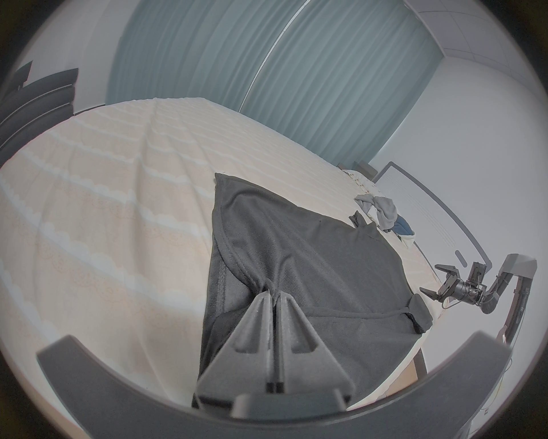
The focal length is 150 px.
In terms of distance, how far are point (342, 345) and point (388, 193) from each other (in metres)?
1.791

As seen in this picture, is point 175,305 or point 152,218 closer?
point 175,305

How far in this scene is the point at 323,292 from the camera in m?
0.164

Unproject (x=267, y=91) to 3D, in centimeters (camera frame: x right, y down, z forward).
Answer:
(-5.2, -119.5, 111.6)

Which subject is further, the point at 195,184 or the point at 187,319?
the point at 195,184

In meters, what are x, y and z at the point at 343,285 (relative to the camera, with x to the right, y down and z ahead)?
(0.102, 0.095, 0.191)

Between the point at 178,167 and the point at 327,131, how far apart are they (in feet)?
5.596

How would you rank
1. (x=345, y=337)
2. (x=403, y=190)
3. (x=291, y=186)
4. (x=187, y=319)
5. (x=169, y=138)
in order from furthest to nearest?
(x=403, y=190) > (x=291, y=186) > (x=169, y=138) > (x=345, y=337) > (x=187, y=319)

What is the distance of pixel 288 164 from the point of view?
51.8 cm

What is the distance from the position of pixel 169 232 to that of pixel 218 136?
365 millimetres

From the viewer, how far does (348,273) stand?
0.222 m

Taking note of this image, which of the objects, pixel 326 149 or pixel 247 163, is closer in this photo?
pixel 247 163

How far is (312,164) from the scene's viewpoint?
2.526 ft

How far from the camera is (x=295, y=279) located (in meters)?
0.154

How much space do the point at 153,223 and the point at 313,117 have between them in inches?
66.37

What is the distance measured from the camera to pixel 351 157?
1715 millimetres

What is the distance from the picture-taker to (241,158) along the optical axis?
13.87 inches

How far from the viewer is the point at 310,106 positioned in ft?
4.065

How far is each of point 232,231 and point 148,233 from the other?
0.090 metres

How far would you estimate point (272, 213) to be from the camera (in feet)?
0.749

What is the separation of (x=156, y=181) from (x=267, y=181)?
0.716 ft

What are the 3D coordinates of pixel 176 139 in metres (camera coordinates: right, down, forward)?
(-0.213, -0.177, 0.266)

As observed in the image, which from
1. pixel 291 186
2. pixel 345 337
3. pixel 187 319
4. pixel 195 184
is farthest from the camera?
pixel 291 186
